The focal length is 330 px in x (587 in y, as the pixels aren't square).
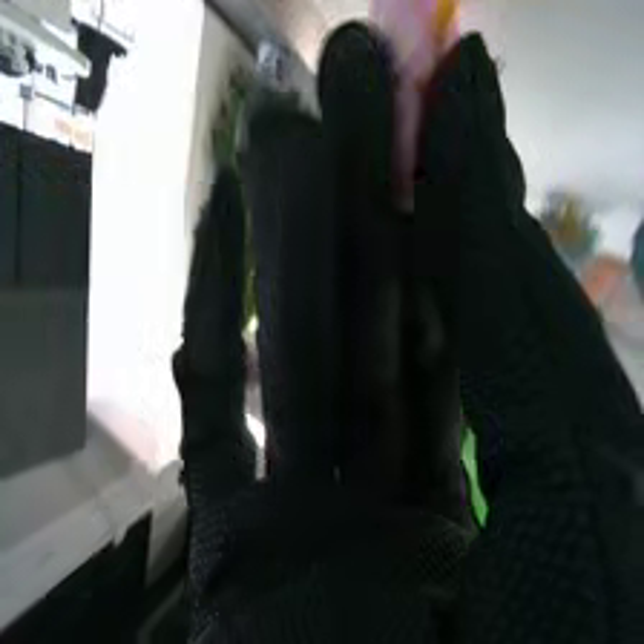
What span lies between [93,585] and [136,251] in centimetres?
136.9

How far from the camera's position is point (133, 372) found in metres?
2.462

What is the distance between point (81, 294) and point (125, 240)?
196.6cm

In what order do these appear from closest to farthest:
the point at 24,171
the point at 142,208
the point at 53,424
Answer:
the point at 24,171 → the point at 53,424 → the point at 142,208

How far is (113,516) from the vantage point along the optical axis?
2469mm

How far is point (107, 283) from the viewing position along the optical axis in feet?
7.845

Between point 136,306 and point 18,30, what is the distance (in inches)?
82.75

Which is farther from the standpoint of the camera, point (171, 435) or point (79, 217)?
point (171, 435)

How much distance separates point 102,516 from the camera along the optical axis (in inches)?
95.92

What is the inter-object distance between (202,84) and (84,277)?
1.730 metres

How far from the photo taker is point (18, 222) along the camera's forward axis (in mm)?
535

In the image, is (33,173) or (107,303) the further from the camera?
(107,303)

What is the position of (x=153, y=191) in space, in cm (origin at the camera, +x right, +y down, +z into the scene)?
(-118.5, -50.1, 223.4)

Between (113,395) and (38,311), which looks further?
(113,395)

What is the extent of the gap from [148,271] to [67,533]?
1.173 meters

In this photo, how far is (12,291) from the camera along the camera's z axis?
0.544 m

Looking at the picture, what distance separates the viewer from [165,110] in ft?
7.046

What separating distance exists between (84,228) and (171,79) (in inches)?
69.82

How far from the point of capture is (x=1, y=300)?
534mm

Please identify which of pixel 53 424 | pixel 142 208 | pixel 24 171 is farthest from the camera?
pixel 142 208

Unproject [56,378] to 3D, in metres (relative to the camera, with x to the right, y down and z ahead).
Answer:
(-0.520, 0.063, 0.622)

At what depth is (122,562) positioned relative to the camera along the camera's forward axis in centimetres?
247.4

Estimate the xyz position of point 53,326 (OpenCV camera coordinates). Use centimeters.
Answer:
(-51.0, 0.7, 60.4)
